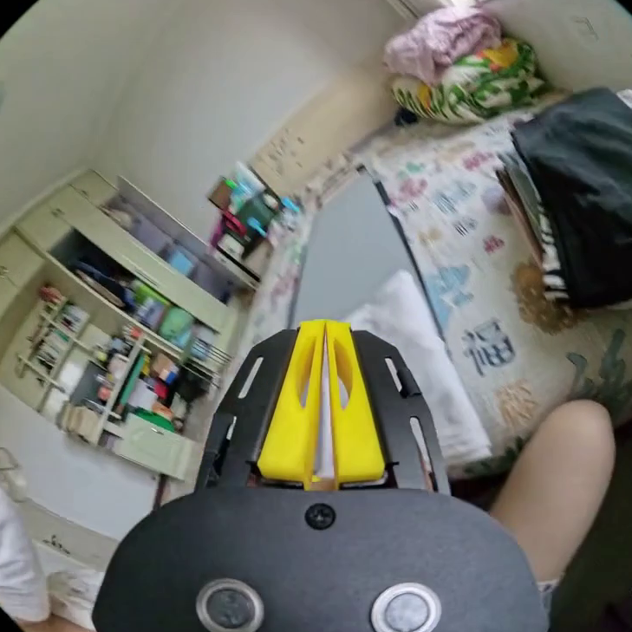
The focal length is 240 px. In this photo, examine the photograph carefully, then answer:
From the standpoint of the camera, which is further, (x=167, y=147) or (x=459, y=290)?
(x=167, y=147)

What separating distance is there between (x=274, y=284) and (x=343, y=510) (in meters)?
1.49

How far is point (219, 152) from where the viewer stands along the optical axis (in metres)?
2.36

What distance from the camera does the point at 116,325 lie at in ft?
7.74

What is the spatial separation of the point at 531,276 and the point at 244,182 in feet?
9.16

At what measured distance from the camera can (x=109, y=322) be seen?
2.34 meters

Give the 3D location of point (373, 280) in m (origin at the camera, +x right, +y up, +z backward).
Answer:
(0.178, 0.112, -0.745)

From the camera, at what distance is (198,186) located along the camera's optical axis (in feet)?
8.70

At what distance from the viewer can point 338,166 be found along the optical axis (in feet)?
6.59

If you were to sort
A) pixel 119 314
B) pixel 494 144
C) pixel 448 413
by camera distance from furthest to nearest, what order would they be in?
pixel 119 314
pixel 494 144
pixel 448 413

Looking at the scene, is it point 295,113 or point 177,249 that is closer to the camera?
point 295,113

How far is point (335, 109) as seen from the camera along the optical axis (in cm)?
193.3

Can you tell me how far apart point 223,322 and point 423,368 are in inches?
126.37

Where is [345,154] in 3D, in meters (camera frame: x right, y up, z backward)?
(0.277, 1.541, -2.046)

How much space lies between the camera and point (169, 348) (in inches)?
100.61

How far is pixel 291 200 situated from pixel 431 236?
1874 mm

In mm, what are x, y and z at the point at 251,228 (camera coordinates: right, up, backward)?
(-724, 994, -2621)

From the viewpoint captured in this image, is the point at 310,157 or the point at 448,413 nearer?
the point at 448,413

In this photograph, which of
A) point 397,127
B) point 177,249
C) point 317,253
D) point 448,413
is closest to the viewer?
point 448,413

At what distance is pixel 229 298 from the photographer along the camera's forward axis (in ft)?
12.14

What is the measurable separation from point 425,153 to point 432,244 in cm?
81.8

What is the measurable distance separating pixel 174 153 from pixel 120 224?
1.25 meters

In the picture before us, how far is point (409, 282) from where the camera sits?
1.991 feet
